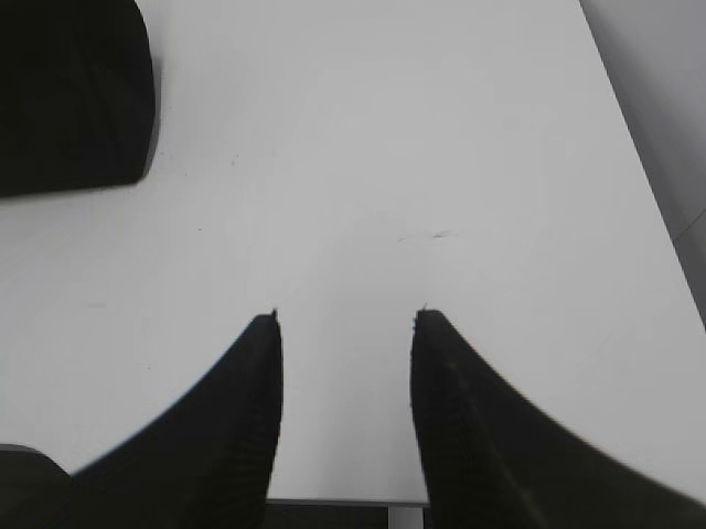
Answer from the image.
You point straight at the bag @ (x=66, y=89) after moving 168 mm left and 21 mm up.
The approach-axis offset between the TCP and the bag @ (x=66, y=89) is 248 mm.
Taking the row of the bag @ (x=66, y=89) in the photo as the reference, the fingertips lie below it.
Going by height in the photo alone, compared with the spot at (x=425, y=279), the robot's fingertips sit lower.
